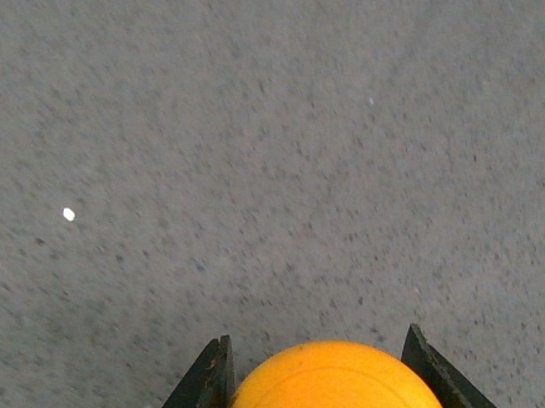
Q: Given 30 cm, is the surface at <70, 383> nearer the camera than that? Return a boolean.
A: true
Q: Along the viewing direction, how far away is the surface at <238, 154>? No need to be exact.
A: about 24 cm
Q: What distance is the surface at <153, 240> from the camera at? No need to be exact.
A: about 20 cm
